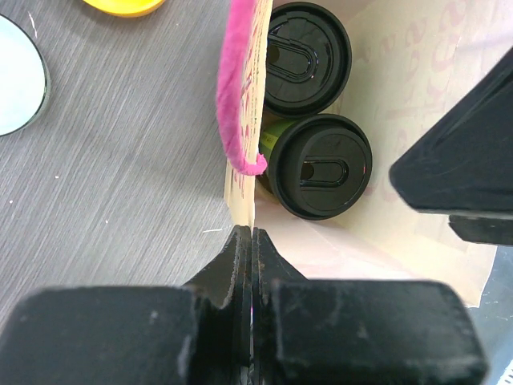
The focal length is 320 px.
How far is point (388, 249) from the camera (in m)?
0.218
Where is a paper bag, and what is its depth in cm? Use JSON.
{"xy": [421, 58], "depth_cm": 21.1}
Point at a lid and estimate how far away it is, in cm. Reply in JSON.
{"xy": [319, 172], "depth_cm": 24.4}
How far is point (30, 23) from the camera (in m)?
0.322
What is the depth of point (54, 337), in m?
0.031
